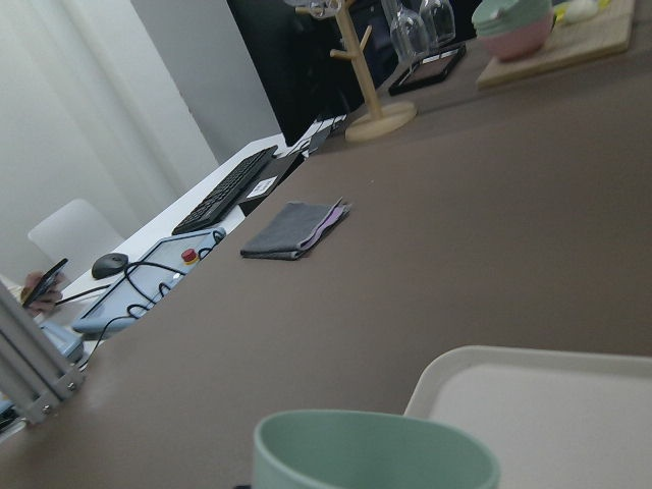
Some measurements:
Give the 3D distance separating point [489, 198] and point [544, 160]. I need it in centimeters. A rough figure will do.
That's roughly 9 cm.
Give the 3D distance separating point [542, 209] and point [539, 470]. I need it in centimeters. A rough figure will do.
That's roughly 36 cm.
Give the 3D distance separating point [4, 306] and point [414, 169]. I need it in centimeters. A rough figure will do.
That's roughly 61 cm.
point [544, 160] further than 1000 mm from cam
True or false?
false
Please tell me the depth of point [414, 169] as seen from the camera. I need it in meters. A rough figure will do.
Depth: 0.81 m.
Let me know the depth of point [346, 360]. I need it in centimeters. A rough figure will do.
About 44 cm.
